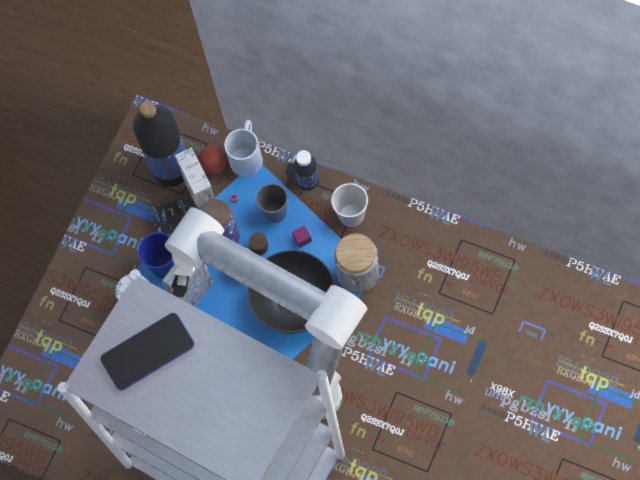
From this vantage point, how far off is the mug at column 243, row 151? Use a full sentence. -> The z-distance from the camera to the mug at column 243, row 151 is 3.39 m.
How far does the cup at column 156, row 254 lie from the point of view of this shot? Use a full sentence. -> From the lens, the cup at column 156, row 254 is about 3.31 m away.
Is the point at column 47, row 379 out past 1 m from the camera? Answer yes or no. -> Yes
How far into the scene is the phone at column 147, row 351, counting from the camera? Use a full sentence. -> In camera coordinates, the phone at column 147, row 351 has a depth of 2.61 m.
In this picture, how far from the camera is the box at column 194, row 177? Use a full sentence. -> Seen from the camera, the box at column 194, row 177 lies at a depth of 3.19 m.
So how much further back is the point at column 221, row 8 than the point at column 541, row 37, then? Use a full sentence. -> The depth of the point at column 221, row 8 minus the depth of the point at column 541, row 37 comes out to 0.50 m.
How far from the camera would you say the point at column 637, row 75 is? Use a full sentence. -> The point at column 637, row 75 lies at roughly 3.04 m from the camera.
